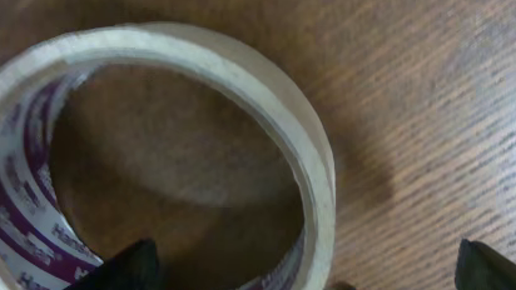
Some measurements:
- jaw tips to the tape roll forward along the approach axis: 9 millimetres
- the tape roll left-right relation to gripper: left
